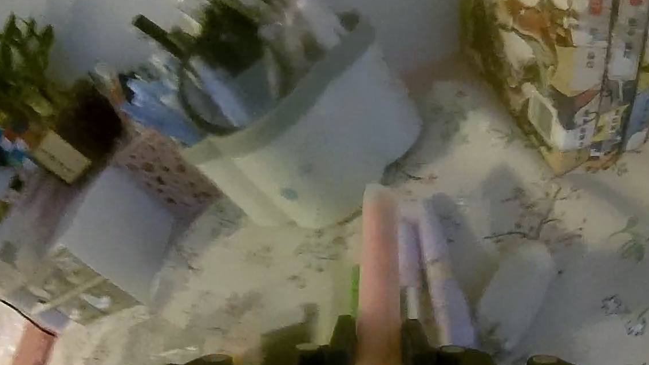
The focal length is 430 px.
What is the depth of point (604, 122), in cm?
17.8
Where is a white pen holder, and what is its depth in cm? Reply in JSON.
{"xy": [303, 166], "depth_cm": 23.3}
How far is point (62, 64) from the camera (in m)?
0.312
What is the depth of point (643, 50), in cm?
14.9
